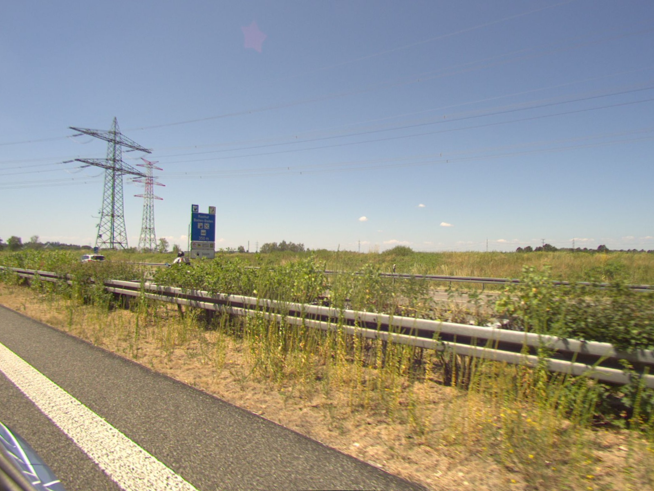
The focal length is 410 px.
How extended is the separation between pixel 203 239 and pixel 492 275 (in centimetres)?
3377

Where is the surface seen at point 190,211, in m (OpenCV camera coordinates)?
(-15.31, -3.75, 46.48)

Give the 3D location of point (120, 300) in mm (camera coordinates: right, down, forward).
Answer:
(-5375, 1383, 10879)

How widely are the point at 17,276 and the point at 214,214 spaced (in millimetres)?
32644

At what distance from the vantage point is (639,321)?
2.94 m

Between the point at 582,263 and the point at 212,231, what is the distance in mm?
38405

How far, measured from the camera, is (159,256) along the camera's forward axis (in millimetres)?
60454

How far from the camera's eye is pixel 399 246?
32493mm

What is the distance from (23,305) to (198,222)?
36.7m

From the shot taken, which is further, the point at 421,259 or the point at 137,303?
the point at 421,259

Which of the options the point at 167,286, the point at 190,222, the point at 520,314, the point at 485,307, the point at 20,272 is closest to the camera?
the point at 520,314

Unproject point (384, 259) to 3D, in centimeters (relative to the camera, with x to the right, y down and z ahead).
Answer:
(455, 109, 3204)

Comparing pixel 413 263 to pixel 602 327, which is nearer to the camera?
pixel 602 327

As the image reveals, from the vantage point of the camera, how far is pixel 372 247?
35.2 m

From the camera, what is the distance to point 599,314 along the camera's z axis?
3.24 metres

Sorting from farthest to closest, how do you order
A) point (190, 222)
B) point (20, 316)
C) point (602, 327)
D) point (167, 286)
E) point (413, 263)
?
point (190, 222) > point (413, 263) > point (20, 316) > point (167, 286) > point (602, 327)

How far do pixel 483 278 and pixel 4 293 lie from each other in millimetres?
20913

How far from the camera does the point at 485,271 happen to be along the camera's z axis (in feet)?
84.4

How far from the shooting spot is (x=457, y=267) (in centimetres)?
2741

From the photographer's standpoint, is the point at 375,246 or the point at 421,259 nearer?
the point at 421,259

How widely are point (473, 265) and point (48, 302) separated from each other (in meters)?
23.2

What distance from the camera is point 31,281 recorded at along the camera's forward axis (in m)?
15.9

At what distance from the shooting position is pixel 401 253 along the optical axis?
32102 millimetres
